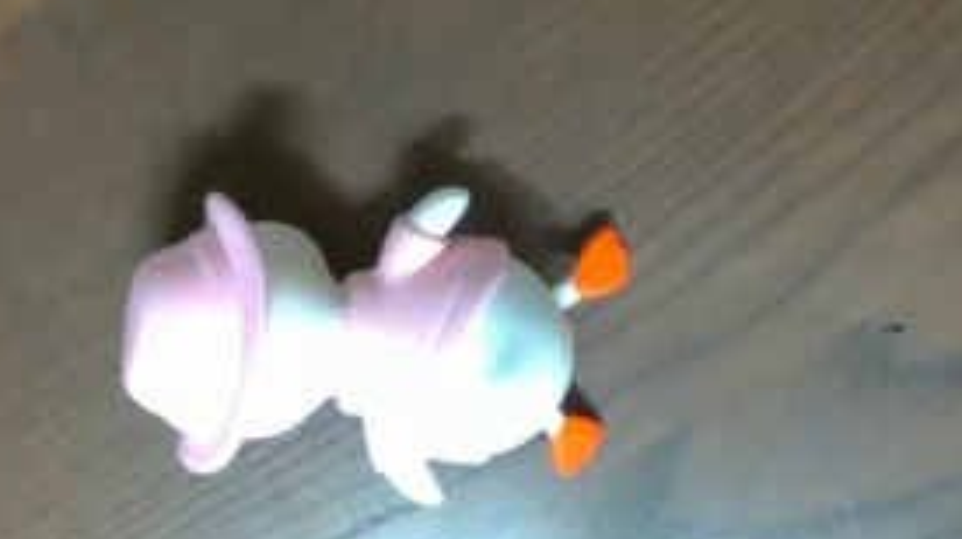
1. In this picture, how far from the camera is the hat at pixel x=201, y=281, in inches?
10.0 in.
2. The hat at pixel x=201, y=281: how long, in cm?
5.5 cm.
